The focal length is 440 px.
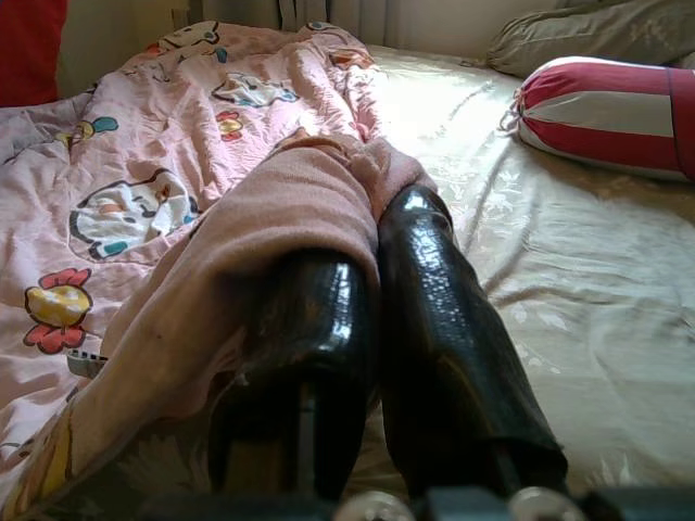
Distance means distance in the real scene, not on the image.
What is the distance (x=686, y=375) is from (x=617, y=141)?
0.517 metres

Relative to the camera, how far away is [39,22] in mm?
790

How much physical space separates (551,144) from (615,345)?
52.0 cm

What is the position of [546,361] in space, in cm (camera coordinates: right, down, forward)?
(24.4, 12.9, 52.7)

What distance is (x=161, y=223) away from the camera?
2.014 ft

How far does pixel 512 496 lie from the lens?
63 mm

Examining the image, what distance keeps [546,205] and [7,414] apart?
33.04 inches

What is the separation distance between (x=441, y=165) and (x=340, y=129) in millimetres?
217

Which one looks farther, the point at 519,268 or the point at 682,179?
the point at 682,179

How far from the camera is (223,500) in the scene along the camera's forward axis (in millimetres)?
52

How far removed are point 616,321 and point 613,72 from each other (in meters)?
0.562

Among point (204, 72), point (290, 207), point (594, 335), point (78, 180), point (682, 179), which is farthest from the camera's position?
point (204, 72)

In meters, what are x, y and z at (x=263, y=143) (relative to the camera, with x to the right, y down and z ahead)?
(-0.160, -0.217, 0.841)

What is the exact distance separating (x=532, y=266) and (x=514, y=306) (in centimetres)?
10.5

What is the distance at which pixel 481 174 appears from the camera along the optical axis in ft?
2.852

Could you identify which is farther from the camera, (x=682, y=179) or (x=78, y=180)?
(x=682, y=179)

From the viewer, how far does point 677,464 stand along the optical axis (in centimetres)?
44.6

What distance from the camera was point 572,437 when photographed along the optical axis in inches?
17.86

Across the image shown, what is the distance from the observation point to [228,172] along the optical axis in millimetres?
739

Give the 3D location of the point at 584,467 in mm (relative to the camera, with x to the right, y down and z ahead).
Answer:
(241, 214, 436)

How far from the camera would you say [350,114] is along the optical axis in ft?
3.098

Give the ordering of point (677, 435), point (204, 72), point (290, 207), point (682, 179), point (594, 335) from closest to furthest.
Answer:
point (290, 207), point (677, 435), point (594, 335), point (682, 179), point (204, 72)

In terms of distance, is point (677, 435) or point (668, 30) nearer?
point (677, 435)
